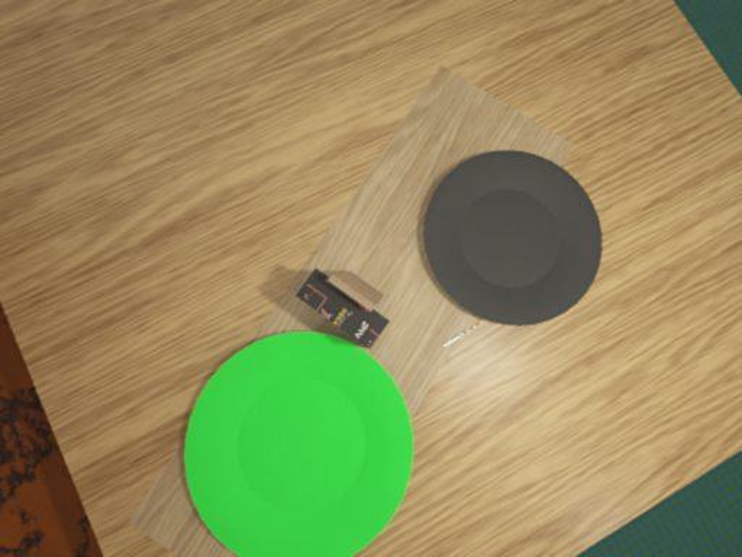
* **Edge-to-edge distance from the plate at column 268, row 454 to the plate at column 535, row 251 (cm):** 11.8
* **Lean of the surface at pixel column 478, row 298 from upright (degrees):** 78
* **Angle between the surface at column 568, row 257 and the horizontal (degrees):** 18
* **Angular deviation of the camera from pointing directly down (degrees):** 9
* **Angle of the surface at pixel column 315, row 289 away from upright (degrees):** 90
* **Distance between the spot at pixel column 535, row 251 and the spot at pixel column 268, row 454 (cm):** 41.3
